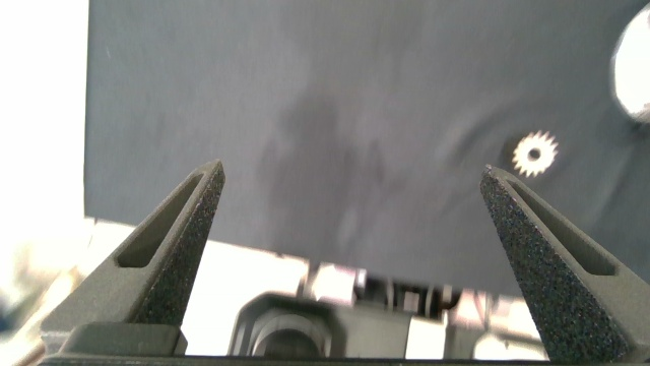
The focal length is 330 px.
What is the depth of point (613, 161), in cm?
36.2
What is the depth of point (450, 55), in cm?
33.4
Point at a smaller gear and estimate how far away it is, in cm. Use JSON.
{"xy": [533, 157], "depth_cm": 34.4}
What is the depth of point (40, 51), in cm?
32.7
